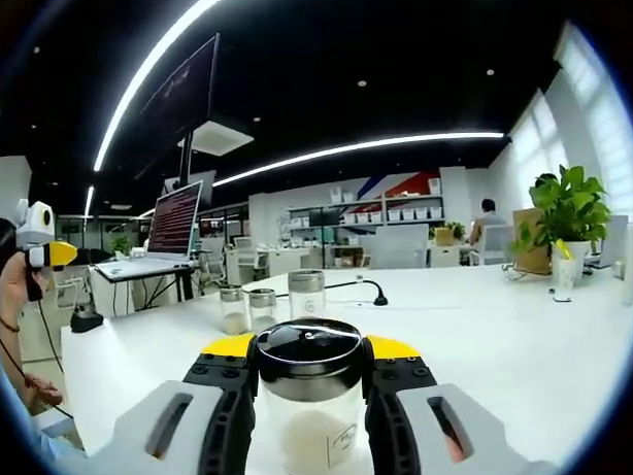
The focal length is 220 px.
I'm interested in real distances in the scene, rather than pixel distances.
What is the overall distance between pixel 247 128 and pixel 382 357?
3.590 m

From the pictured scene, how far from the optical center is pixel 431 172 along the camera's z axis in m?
4.607

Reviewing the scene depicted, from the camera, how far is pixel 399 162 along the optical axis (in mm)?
4958

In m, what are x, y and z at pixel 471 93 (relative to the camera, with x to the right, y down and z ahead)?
(2.255, -2.086, 2.003)

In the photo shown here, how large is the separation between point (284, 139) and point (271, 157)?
31.46 inches

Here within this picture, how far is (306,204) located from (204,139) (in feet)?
10.756

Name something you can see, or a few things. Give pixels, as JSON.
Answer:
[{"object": "clear seasoning bottle", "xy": [309, 405]}, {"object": "white table", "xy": [519, 343]}]

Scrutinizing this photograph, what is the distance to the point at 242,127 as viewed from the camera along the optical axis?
2916 millimetres

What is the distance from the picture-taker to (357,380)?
0.088 meters

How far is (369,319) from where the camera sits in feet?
1.410

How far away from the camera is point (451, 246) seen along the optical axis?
7.984 ft

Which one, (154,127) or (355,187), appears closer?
(154,127)

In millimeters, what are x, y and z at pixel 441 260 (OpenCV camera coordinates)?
(1627, 290, 2484)

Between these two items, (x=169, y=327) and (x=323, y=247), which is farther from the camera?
(x=323, y=247)

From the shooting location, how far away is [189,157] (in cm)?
69.8

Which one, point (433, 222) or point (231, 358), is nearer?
point (231, 358)

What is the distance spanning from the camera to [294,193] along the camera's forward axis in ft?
18.716

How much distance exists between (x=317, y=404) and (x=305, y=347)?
0.030m
